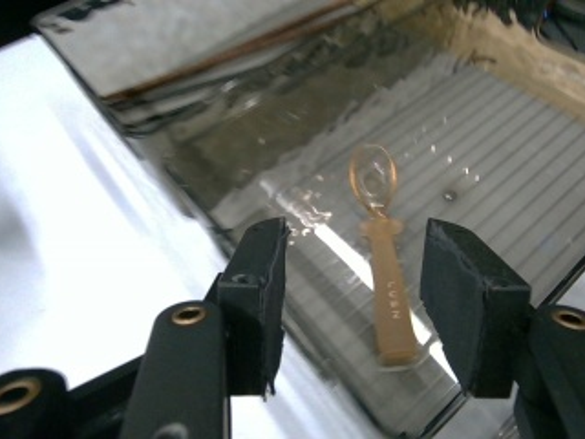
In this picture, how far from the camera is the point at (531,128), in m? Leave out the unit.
0.258
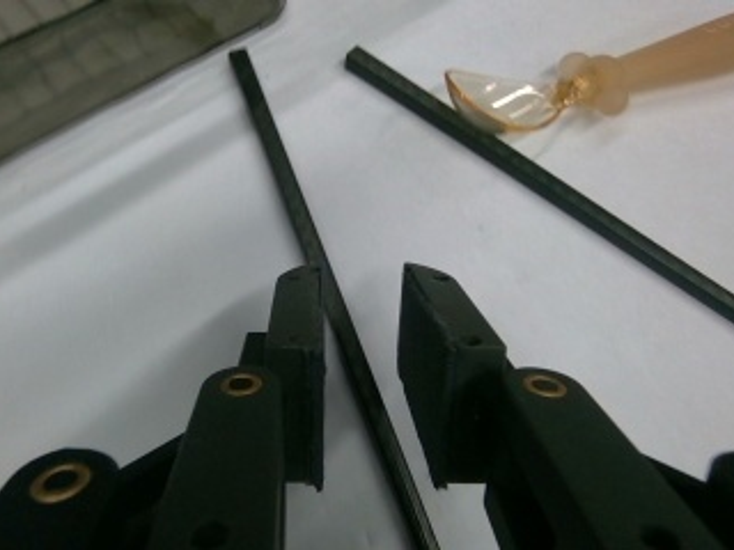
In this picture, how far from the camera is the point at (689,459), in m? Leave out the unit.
0.128
